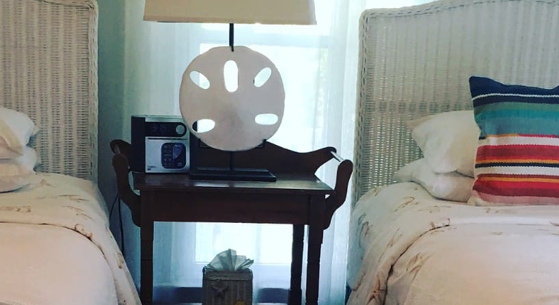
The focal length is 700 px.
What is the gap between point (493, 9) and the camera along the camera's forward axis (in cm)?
233

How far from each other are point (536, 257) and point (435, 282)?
0.67 feet

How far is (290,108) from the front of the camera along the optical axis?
7.53 ft

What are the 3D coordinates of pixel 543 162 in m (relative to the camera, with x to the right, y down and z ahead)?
(0.71, 0.03, 1.95)

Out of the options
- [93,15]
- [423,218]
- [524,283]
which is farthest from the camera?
[93,15]

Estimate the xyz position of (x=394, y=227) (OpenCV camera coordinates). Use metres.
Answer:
(0.29, 0.19, 1.83)

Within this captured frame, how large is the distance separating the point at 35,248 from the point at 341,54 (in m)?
1.24

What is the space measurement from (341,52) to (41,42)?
0.94 metres

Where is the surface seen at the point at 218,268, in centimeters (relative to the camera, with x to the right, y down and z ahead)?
(-17, 33, 200)

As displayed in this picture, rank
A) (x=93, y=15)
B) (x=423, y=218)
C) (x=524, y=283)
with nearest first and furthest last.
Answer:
1. (x=524, y=283)
2. (x=423, y=218)
3. (x=93, y=15)

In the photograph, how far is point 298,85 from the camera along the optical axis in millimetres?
2284

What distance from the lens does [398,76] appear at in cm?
230

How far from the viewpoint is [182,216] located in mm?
1863

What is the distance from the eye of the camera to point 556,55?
240cm

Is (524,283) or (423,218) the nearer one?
(524,283)

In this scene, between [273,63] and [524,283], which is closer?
[524,283]

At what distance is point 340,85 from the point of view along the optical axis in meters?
2.26

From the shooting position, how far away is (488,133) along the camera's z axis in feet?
6.44

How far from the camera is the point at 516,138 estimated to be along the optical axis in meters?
1.94

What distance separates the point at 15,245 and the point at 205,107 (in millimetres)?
744

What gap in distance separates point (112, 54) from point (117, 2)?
0.17 metres

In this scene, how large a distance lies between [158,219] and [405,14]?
103 centimetres
